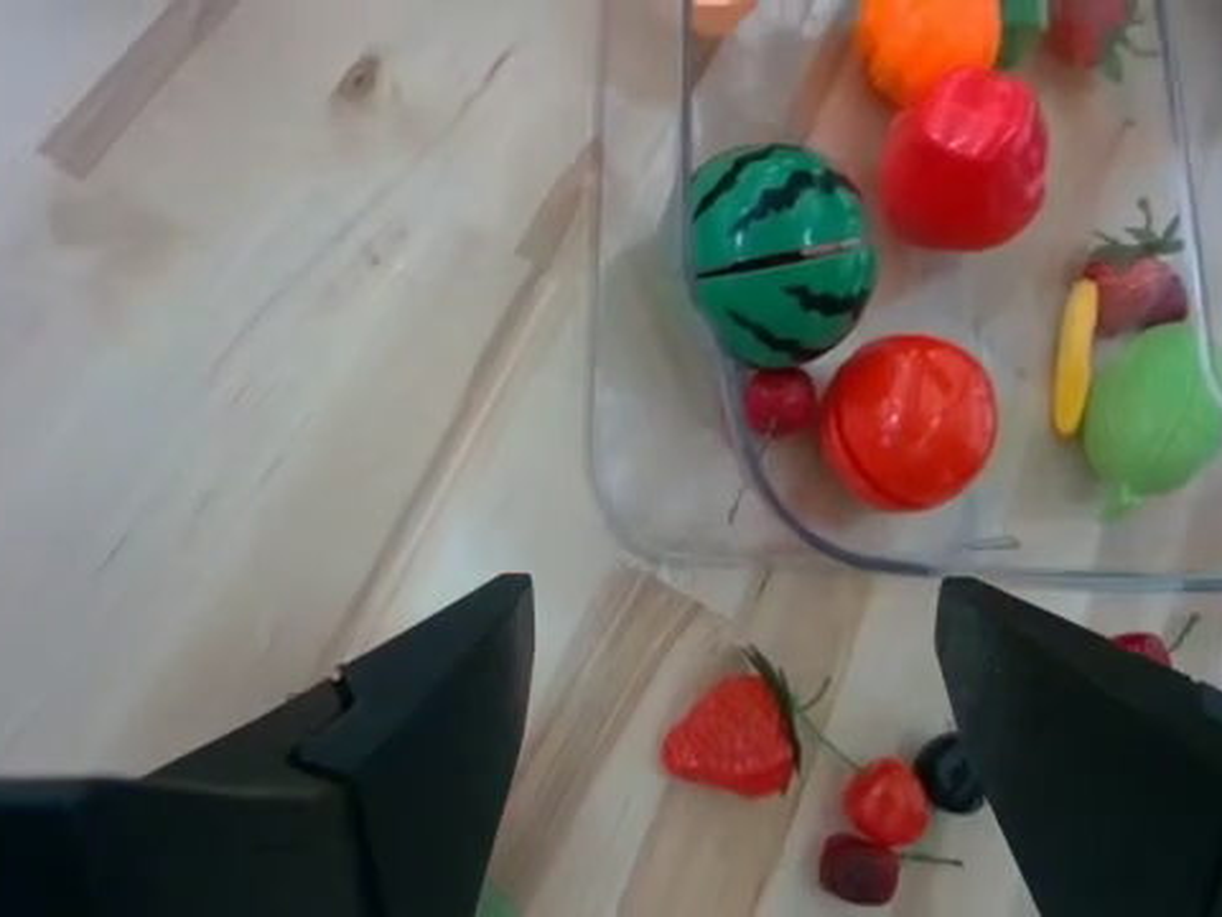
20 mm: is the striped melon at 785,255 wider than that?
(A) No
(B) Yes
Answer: B
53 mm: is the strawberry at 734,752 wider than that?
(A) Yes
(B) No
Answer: B
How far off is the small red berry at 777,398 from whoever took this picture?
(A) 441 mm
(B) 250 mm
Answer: B
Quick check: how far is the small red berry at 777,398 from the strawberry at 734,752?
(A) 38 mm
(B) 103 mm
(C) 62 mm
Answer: B
